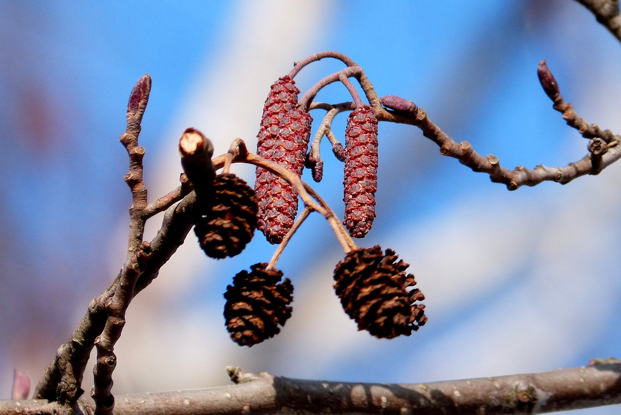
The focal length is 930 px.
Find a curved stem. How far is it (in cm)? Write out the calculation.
Position in the image: (299, 190)
Endpoints: (223, 154), (356, 246)
Apparent size = sqrt((356 - 223)^2 + (246 - 154)^2) = 162 px
Real size ≈ 2.5 cm
Depth = focal length * real size / apparent size = 930 * 2.5 / 162 = 14.4 cm
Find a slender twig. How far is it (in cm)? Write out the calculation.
Position in the image: (136, 163)
Endpoints: (127, 260), (142, 75)
Apparent size = sqrt((142 - 127)^2 + (260 - 75)^2) = 186 px
Real size ≈ 3.4 cm
Depth = focal length * real size / apparent size = 930 * 3.4 / 186 = 17.0 cm
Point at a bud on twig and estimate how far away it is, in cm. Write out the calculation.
Position in the image: (138, 100)
Endpoints: (129, 128), (146, 73)
Apparent size = sqrt((146 - 129)^2 + (128 - 73)^2) = 58 px
Real size ≈ 1.1 cm
Depth = focal length * real size / apparent size = 930 * 1.1 / 58 = 17.6 cm
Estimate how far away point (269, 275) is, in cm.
14.9
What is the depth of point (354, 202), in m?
0.193
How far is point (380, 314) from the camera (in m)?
0.141
